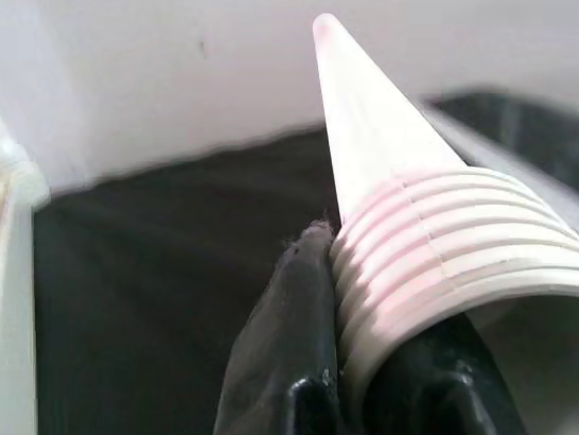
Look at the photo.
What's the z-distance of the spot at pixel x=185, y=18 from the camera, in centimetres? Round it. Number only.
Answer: 43
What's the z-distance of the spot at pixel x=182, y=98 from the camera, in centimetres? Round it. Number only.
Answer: 46
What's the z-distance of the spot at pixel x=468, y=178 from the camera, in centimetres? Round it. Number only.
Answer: 7
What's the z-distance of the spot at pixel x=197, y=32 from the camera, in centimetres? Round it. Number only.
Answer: 44
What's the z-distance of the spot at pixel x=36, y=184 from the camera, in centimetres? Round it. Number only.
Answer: 43
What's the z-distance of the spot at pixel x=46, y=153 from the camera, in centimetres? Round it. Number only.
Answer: 47
